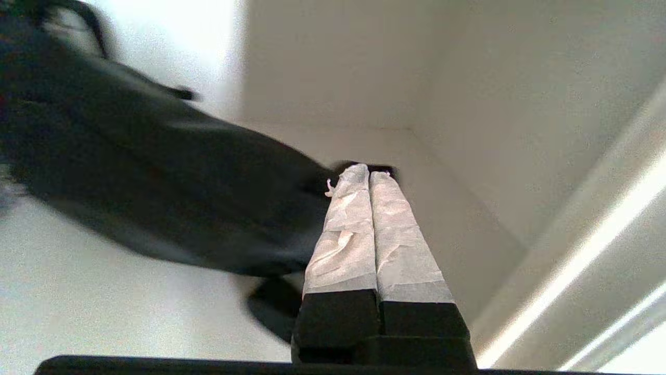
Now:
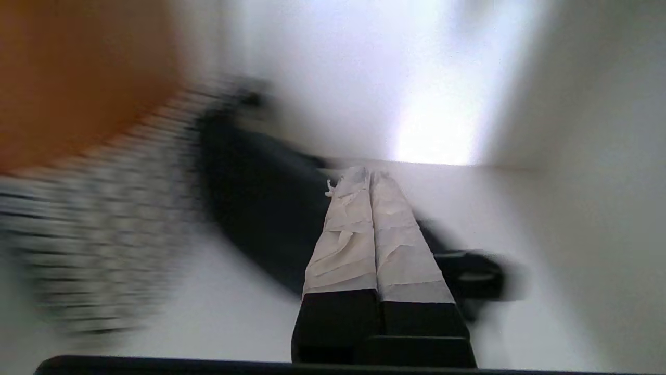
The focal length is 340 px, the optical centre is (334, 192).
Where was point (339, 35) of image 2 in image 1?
out of view
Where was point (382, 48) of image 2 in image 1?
out of view
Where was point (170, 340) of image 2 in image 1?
out of view
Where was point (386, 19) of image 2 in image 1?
out of view
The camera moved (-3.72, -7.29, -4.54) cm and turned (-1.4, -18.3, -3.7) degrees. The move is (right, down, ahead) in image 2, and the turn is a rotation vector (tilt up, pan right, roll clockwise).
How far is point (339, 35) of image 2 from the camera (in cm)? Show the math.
In image 1: out of view, so can't triangulate
Depth by eye ~ 55.0 cm
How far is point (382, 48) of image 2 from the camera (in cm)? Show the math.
In image 1: out of view, so can't triangulate
Depth by eye ~ 56.3 cm
